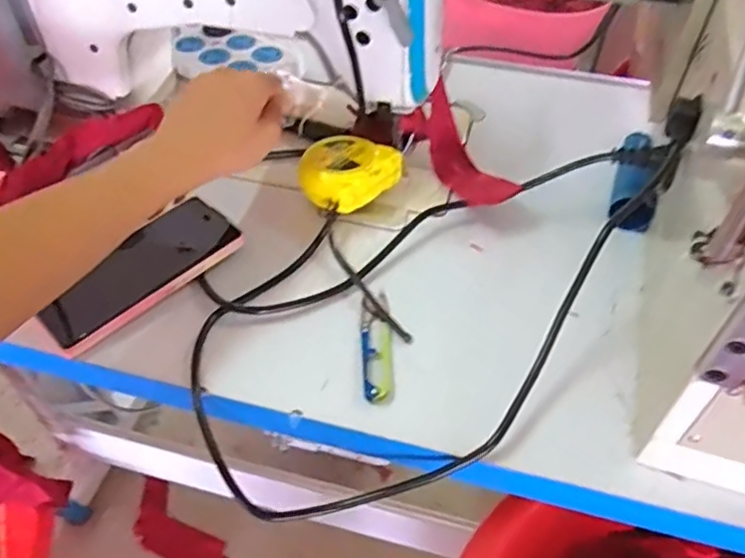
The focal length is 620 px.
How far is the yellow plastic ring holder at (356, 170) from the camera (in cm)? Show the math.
Opposite edges: (297, 174), (402, 174)
Actual size ≈ 9.7 cm
Size in pixels = 402 - 297 = 105 px
Depth = focal length · actual size / size in pixels = 620 · 9.7 / 105 = 57.3 cm
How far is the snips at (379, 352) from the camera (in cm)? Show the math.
Opposite edges: (364, 301), (368, 401)
Actual size ≈ 7.5 cm
Size in pixels = √((368 - 364)² + (401 - 301)²) = 100 px
Depth = focal length · actual size / size in pixels = 620 · 7.5 / 100 = 46.5 cm
